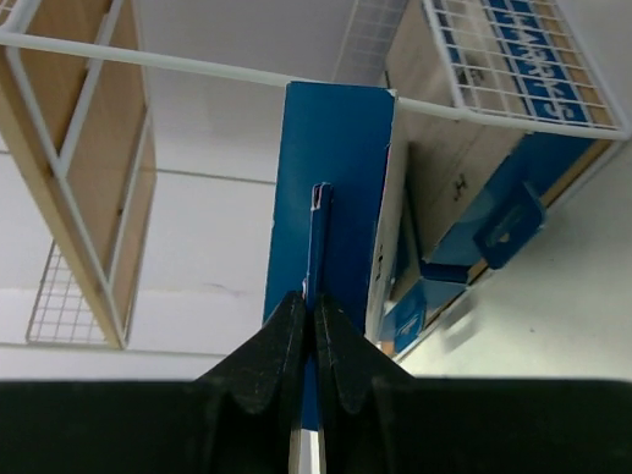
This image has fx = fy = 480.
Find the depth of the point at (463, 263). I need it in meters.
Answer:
around 0.289 meters
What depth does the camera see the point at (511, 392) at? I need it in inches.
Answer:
around 1.3 inches
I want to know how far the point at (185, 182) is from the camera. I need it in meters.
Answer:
around 0.549 meters
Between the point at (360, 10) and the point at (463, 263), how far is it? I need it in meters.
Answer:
around 0.209 meters
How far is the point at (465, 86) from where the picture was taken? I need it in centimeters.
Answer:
around 19.8 centimeters
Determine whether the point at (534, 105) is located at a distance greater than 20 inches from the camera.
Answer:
no
